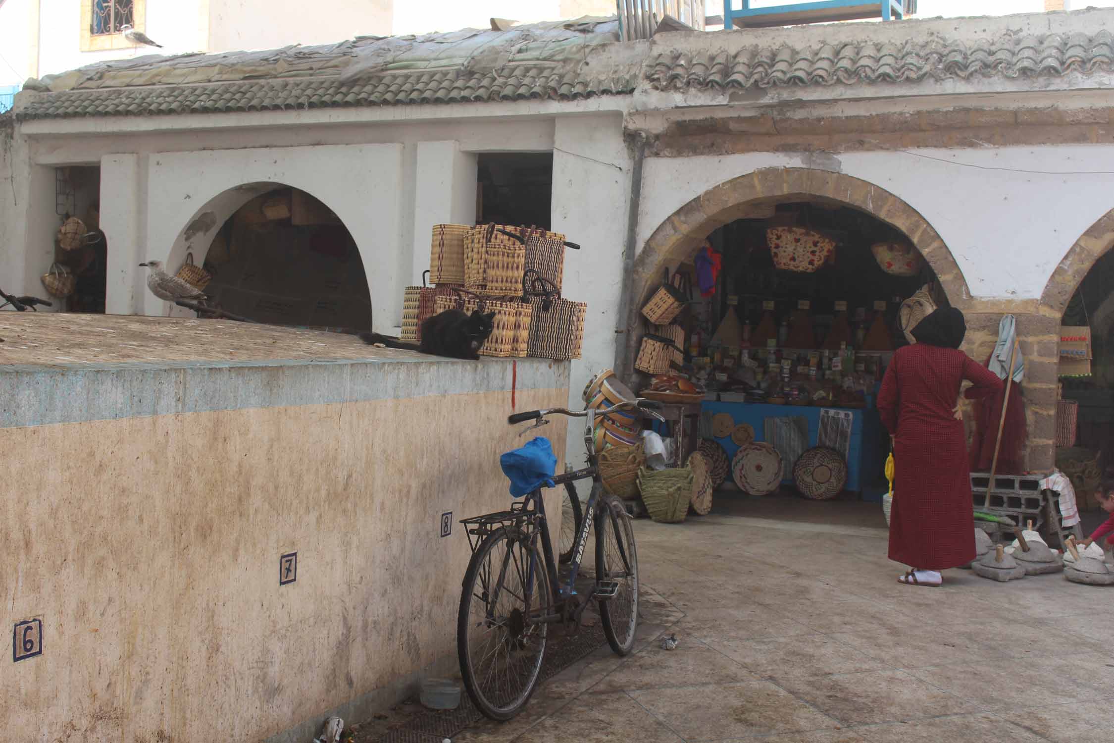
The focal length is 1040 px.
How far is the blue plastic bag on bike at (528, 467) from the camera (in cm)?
402.3
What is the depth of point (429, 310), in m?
5.43
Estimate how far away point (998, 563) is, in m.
6.59
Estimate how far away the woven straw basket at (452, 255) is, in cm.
573.8
